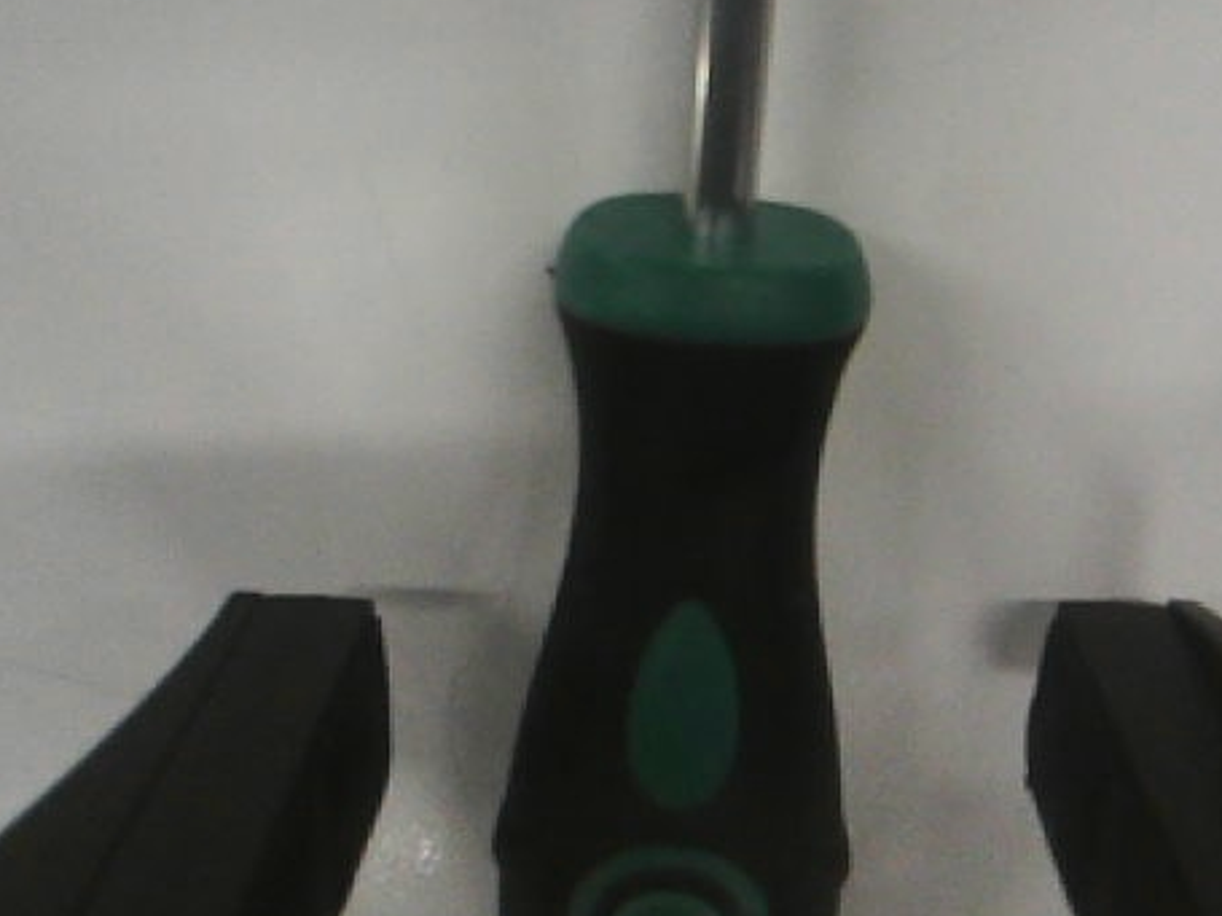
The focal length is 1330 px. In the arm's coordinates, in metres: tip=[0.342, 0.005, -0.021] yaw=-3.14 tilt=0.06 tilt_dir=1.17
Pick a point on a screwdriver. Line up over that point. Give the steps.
Screwdriver: pixel (667, 842)
Going straight down, the gripper lands at: (727, 676)
Offset right in the image: about -0.005 m
Offset up in the image: about -0.008 m
Image right, in the arm's axes = (cos(yaw), sin(yaw)) = (cos(-3.14), sin(-3.14)) = (-1.000, -0.002)
Image up, in the arm's axes = (-sin(yaw), cos(yaw)) = (0.002, -1.000)
Move = offset right * image right + offset up * image up = -0.005 * (-1.000, -0.002) + (-0.008) * (0.002, -1.000) = (0.005, 0.008) m
New position = tip + move = (0.342, 0.005) + (0.005, 0.008) = (0.347, 0.013) m
Distance to move = sqrt(0.005^2 + 0.008^2) = 0.009 m
Lined up to begin with (within 0.02 m)? 0.009 < 0.02, so yes
